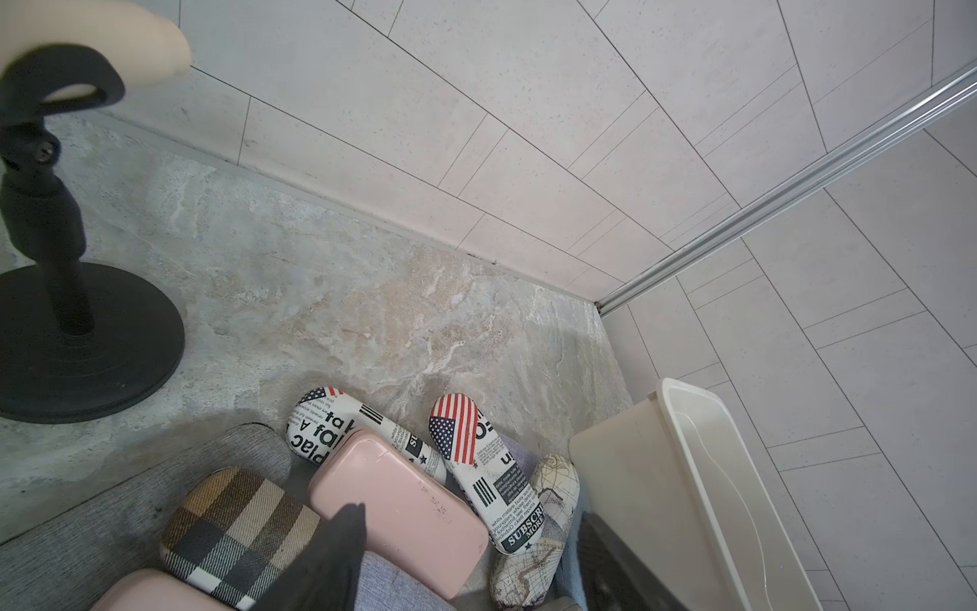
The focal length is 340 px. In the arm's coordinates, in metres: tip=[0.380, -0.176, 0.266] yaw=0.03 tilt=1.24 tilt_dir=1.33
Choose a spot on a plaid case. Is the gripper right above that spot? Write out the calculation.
Plaid case: pixel (237, 528)
Spot straight below the gripper: (268, 576)
Gap right in the image ≈ -0.036 m
Gap up in the image ≈ 0.018 m
Image right, in the arm's axes = (cos(yaw), sin(yaw)) = (cos(0.03), sin(0.03)) = (1.000, 0.030)
Image up, in the arm's axes = (-sin(yaw), cos(yaw)) = (-0.030, 1.000)
Move = gap right · image right + gap up · image up = -0.036 · (1.000, 0.030) + 0.018 · (-0.030, 1.000) = (-0.037, 0.017) m
Goal = tip + move = (0.380, -0.176) + (-0.037, 0.017) = (0.343, -0.159) m
Distance to move = √((-0.037)² + 0.017²) = 0.041 m
Lined up (within 0.02 m)? 0.041 ≥ 0.02, so no
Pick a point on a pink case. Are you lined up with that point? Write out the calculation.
Pink case: pixel (403, 507)
Spot straight below the gripper: (268, 576)
Gap right in the image ≈ 0.077 m
Gap up in the image ≈ 0.044 m
Image right, in the arm's axes = (cos(yaw), sin(yaw)) = (cos(0.03), sin(0.03)) = (1.000, 0.030)
Image up, in the arm's axes = (-sin(yaw), cos(yaw)) = (-0.030, 1.000)
Move = gap right · image right + gap up · image up = 0.077 · (1.000, 0.030) + 0.044 · (-0.030, 1.000) = (0.076, 0.046) m
Goal = tip + move = (0.380, -0.176) + (0.076, 0.046) = (0.456, -0.130) m
Distance to move = √(0.076² + 0.046²) = 0.089 m
Lined up (within 0.02 m)? 0.089 ≥ 0.02, so no
